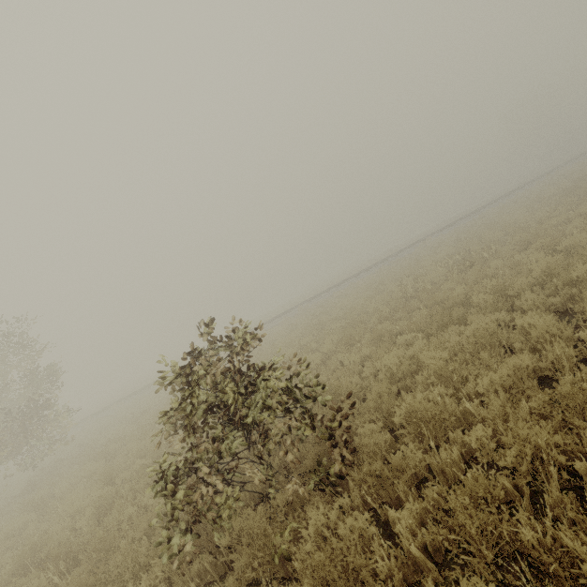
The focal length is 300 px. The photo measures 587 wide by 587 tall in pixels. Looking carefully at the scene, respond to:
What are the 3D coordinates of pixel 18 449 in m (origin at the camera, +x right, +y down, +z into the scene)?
(-12.59, 7.16, 13.71)

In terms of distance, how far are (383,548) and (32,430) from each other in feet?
57.6

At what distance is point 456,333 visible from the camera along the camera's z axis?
6.36 meters

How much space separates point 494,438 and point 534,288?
4889mm

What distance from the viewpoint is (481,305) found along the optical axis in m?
7.19

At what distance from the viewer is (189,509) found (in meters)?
4.14

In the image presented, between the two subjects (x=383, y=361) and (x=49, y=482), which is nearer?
(x=383, y=361)

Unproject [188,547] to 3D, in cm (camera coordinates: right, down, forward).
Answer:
(-134, 326, 384)

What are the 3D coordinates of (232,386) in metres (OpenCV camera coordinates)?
(-0.86, 1.31, 4.20)

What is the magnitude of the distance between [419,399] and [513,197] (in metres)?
30.6

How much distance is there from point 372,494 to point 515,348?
3.96 metres

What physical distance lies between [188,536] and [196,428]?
4.27ft

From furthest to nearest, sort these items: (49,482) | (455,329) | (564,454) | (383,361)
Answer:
(49,482), (455,329), (383,361), (564,454)

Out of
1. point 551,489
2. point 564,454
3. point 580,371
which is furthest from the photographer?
point 580,371

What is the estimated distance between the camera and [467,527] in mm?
2729

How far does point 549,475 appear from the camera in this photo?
313cm

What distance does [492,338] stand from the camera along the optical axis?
5.70m

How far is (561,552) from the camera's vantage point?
2.43m

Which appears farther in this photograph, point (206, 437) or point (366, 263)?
point (366, 263)

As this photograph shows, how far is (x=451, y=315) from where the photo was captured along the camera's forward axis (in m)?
7.76

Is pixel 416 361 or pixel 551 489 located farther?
pixel 416 361
